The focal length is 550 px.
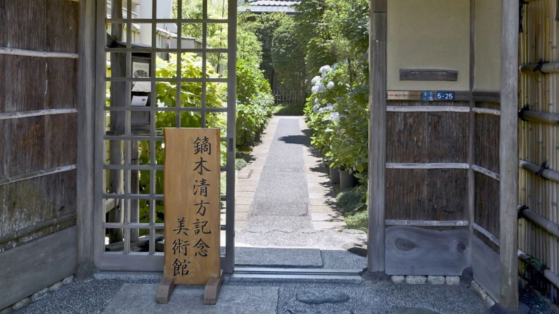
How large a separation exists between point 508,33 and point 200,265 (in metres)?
3.04

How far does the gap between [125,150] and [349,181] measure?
4486mm

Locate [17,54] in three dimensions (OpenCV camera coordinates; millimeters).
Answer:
(-1982, -781, 4280)

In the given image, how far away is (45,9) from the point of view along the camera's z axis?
4552 millimetres

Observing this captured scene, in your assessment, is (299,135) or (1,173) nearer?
(1,173)

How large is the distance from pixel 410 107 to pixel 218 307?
7.77 ft

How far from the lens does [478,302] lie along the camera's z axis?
4.45 m

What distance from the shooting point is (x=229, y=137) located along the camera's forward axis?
16.1ft

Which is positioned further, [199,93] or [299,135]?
[299,135]

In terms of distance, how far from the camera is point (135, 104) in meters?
5.34

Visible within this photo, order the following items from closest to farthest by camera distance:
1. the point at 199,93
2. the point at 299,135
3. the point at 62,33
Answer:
1. the point at 62,33
2. the point at 199,93
3. the point at 299,135

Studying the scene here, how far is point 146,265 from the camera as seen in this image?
16.8 ft

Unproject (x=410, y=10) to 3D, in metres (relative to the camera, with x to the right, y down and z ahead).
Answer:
(1.16, -1.30, 4.81)

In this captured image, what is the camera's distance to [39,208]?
4599mm

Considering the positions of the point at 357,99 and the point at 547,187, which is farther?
the point at 357,99

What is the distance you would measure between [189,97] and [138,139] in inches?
80.9

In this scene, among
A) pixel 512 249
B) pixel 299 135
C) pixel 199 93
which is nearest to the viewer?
pixel 512 249

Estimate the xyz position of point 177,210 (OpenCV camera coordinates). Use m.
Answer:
(-0.84, 0.45, 4.66)

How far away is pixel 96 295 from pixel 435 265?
2.92 m

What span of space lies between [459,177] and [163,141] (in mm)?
2759

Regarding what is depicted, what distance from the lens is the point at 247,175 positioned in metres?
11.3

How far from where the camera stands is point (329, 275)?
500 cm

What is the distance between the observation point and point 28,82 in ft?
14.5
